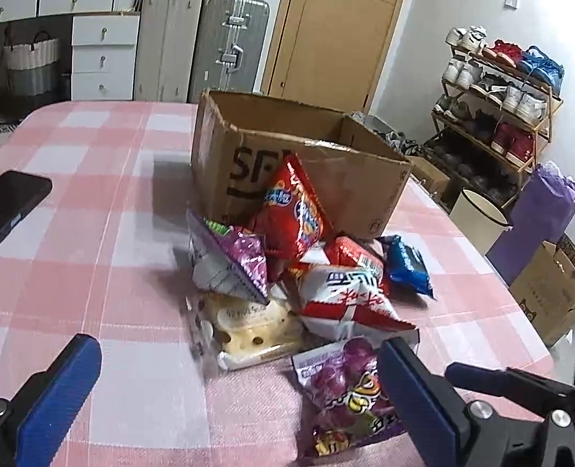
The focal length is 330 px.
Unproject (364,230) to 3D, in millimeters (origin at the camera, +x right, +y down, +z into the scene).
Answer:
(99, -5, 419)

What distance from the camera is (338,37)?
268.6cm

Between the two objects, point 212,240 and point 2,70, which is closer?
point 212,240

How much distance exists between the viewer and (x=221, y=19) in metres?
1.683

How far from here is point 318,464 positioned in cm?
20.3

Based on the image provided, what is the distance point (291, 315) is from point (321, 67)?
3.001 metres

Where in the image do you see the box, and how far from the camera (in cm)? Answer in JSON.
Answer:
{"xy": [302, 164], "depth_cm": 33.9}

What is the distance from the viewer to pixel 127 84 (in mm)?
1728

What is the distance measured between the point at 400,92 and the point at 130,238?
10.818 feet

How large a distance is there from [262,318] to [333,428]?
0.114 metres

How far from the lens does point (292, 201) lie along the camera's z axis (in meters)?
0.310

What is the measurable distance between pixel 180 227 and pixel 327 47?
2.935 metres

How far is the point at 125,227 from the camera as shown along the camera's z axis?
345 millimetres

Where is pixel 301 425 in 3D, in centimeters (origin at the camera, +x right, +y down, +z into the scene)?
(1.5, 14.8, 22.8)

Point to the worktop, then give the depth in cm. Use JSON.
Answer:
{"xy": [87, 239], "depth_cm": 31.1}

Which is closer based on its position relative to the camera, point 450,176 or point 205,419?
point 205,419

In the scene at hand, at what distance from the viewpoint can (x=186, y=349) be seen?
25.3 centimetres

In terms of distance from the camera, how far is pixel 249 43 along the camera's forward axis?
72.40 inches
